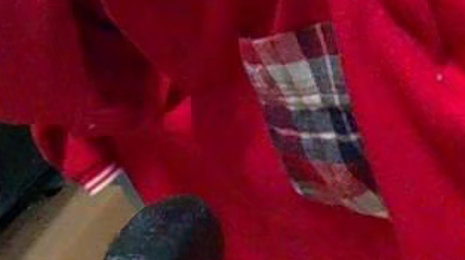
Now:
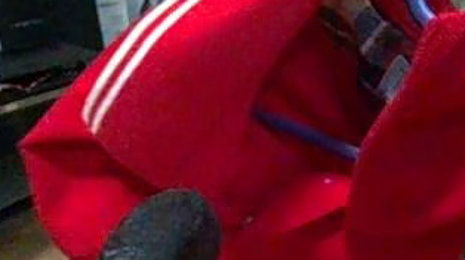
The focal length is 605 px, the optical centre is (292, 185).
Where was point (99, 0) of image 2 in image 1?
out of view
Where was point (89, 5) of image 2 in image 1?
out of view
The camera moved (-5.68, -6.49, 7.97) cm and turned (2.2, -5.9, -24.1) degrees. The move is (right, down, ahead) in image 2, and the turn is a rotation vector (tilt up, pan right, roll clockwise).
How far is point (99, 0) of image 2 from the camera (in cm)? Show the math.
Match in image 1: out of view, so can't triangulate
Depth by eye ≈ 92.8 cm
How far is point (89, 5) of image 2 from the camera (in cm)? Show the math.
Match in image 1: out of view, so can't triangulate
Depth by eye ≈ 81.8 cm
